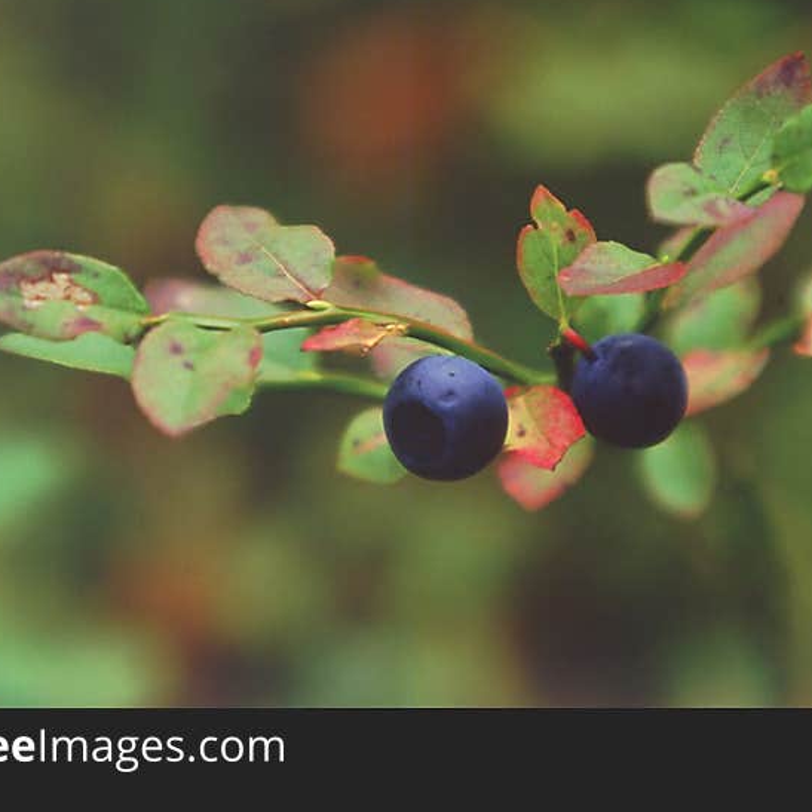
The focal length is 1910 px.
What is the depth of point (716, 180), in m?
0.116
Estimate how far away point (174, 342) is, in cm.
11.2
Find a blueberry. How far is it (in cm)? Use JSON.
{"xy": [446, 417], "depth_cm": 11.7}
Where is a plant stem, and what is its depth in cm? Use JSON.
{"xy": [373, 316], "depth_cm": 11.9}
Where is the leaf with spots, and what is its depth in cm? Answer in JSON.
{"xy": [58, 296], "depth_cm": 11.2}
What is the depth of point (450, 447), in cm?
11.8
